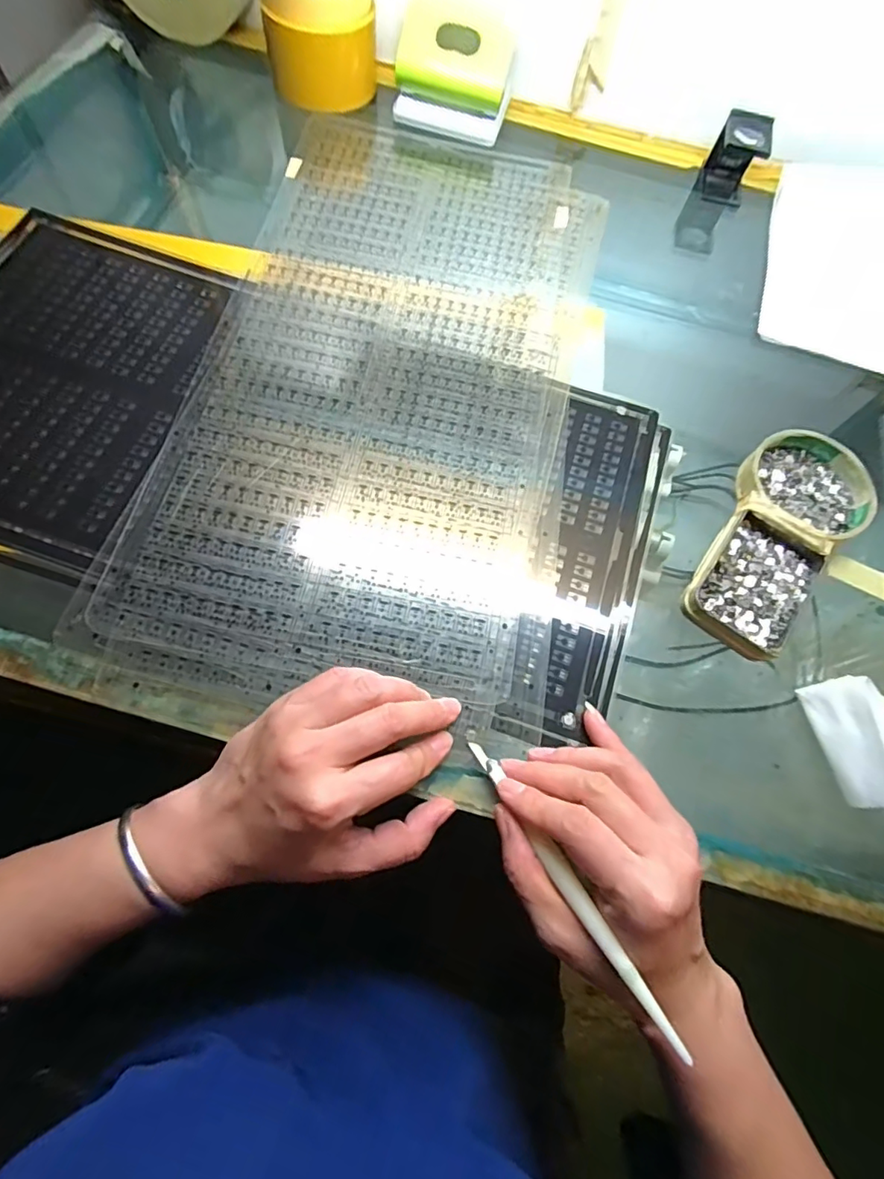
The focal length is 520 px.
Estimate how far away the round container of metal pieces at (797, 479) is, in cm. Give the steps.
Opposite edges: (746, 458), (875, 515)
Real size ≈ 9.6 cm
Size in pixels = sqrt((875 - 746)^2 + (515 - 458)^2) = 141 px
Depth = focal length * real size / size in pixels = 520 * 9.6 / 141 = 35.4 cm
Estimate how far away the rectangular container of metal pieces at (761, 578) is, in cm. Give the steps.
Opposite edges: (785, 536), (720, 642)
Real size ≈ 7.8 cm
Size in pixels = sqrt((785 - 720)^2 + (642 - 536)^2) = 124 px
Depth = focal length * real size / size in pixels = 520 * 7.8 / 124 = 32.7 cm
